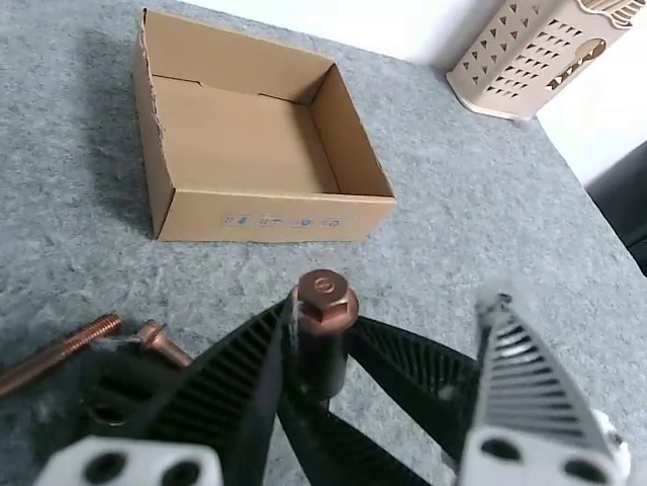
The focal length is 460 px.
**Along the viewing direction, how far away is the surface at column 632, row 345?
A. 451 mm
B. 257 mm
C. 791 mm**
A

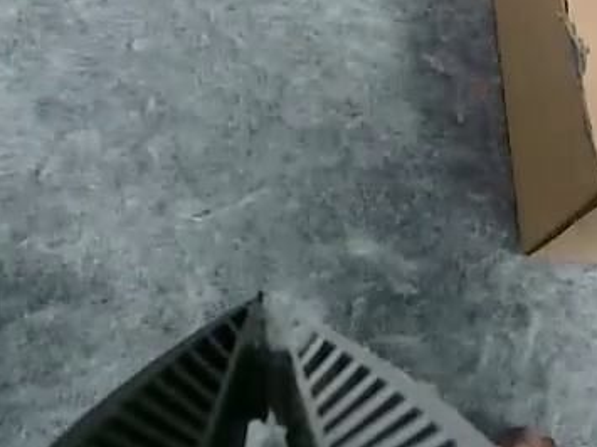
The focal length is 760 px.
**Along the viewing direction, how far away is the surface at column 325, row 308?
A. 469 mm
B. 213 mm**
B

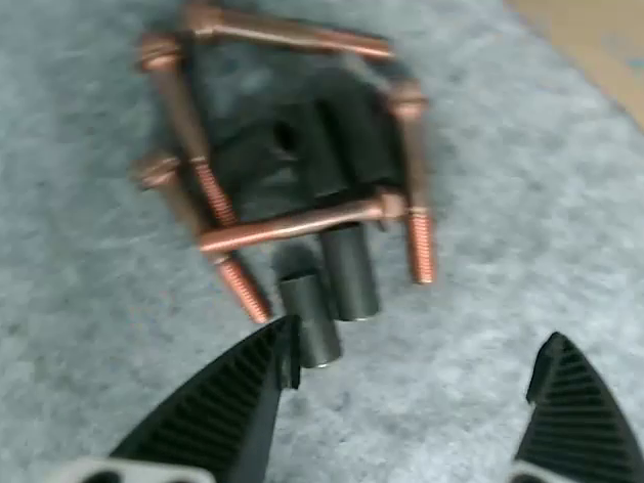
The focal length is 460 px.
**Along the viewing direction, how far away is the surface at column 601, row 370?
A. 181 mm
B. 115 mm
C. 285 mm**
A

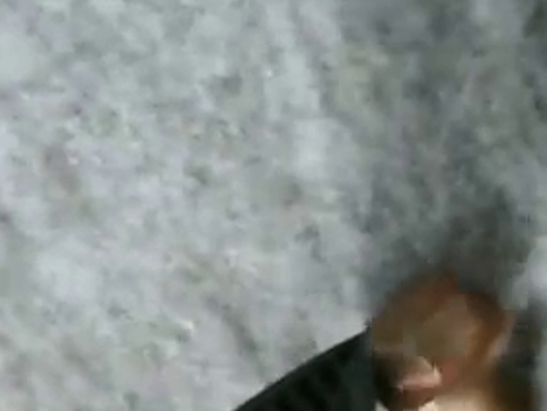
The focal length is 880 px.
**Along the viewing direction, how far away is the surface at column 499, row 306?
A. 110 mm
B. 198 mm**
A

